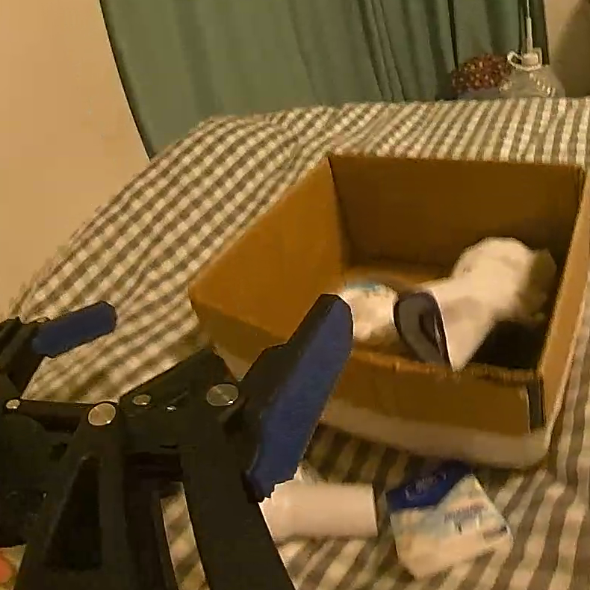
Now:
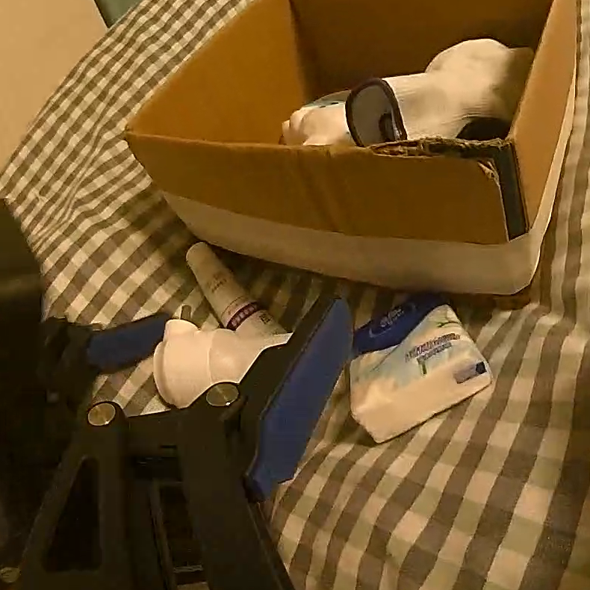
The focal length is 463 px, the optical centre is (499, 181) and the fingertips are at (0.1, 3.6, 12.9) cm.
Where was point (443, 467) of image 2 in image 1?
out of view
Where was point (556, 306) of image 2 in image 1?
[560, 477]
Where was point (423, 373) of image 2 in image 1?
[458, 532]
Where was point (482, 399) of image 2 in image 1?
[503, 551]
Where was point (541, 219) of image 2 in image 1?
[554, 410]
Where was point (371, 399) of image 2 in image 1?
[416, 549]
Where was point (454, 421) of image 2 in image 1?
[481, 567]
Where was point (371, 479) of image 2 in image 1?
out of view
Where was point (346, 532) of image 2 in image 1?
out of view
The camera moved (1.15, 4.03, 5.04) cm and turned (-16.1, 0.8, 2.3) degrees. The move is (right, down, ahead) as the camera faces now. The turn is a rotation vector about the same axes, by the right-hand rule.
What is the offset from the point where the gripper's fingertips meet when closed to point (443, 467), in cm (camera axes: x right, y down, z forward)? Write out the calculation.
In image 1: out of view, so can't triangulate
Depth: about 12.6 cm
Right of the camera: about -1.8 cm
Down from the camera: about 9.1 cm
Offset = (right, down, depth) - fingertips = (-1.8, 9.1, 12.6) - (0.1, 3.6, 12.9) = (-1.9, 5.5, -0.3) cm
If I closed now, would that point be between the fingertips? no
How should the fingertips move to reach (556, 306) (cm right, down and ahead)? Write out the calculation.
In image 1: (560, 477)
Lens distortion: too large to triangulate
Depth: about 19.3 cm
Right of the camera: about 2.4 cm
Down from the camera: about 5.4 cm
Offset = (right, down, depth) - fingertips = (2.4, 5.4, 19.3) - (0.1, 3.6, 12.9) = (2.3, 1.8, 6.4) cm
If I closed now, would that point be between the fingertips? no
